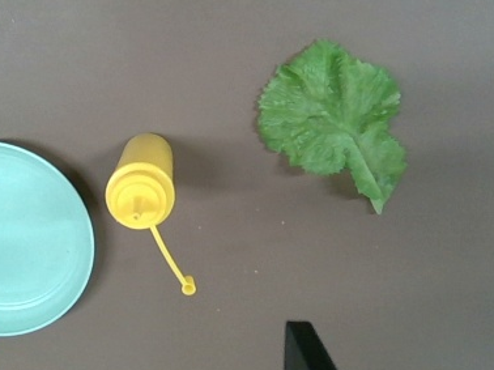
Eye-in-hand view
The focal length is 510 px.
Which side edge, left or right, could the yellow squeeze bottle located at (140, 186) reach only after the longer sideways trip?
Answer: right
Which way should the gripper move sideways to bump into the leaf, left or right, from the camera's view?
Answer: right
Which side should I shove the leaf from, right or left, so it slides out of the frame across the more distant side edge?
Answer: right
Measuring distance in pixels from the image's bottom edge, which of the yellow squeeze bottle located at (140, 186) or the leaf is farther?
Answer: the leaf
